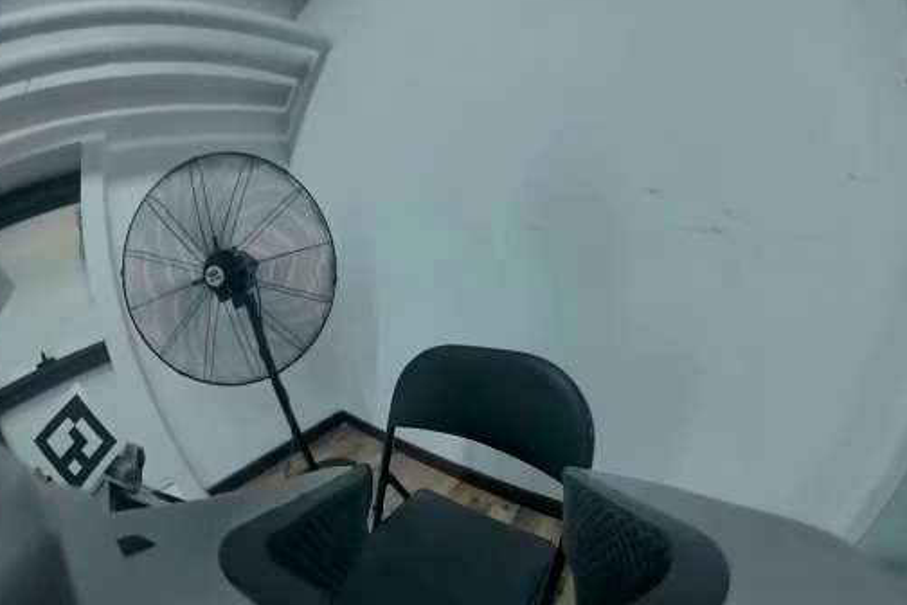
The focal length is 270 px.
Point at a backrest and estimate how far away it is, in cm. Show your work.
Position in the image: (508, 402)
Opposite edges: (487, 443), (515, 352)
Apparent size = √((515 - 487)² + (443 - 352)²) = 95 px
Physical size ≈ 17.8 cm
Depth = focal length · physical size / apparent size = 270 · 17.8 / 95 = 50.6 cm
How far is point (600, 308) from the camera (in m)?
0.60
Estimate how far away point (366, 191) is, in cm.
90.4
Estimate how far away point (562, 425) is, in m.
0.41
